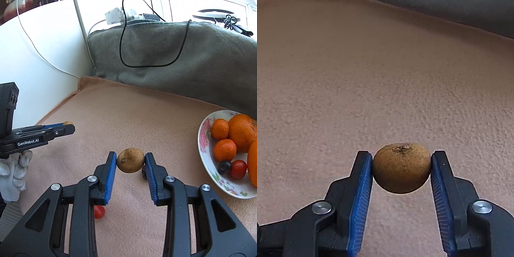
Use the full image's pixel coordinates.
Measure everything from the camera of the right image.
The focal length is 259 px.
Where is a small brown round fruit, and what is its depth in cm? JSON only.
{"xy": [401, 168], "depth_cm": 10.9}
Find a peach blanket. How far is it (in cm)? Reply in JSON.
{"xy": [281, 86], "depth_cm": 18.5}
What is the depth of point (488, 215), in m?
0.074
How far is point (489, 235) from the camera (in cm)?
6.6
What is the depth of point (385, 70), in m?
0.232
